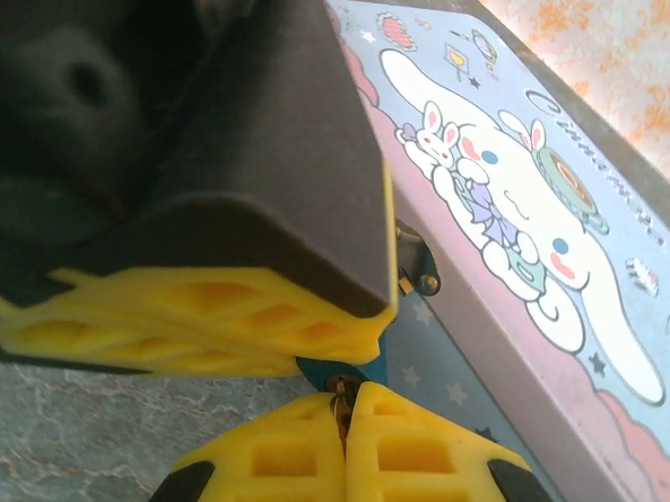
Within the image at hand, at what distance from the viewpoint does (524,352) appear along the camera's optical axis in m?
0.107

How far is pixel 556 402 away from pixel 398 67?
0.372 ft

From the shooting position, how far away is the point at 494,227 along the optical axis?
0.414ft

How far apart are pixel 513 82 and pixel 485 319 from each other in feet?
0.394

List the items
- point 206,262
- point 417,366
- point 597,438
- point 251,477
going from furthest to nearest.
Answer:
point 417,366, point 597,438, point 251,477, point 206,262

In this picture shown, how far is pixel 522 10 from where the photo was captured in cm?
43.2

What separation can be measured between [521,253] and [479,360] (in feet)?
0.114

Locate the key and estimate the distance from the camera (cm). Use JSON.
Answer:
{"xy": [344, 394], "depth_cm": 8.7}

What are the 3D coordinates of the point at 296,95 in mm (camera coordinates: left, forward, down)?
(4, 47, -17)

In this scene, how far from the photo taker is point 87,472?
12.4 cm

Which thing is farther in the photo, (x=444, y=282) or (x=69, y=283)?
(x=444, y=282)

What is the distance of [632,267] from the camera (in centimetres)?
14.7

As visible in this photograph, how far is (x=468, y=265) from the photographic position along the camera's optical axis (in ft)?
0.373

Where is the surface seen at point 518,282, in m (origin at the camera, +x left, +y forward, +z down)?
(-0.050, 0.118, 0.009)

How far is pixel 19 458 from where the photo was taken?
0.119 m

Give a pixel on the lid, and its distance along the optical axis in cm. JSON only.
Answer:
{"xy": [524, 237], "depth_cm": 13.0}

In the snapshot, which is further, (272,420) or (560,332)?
(560,332)

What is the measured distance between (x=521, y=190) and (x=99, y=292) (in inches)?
5.19

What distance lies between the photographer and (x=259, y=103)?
4.2 cm
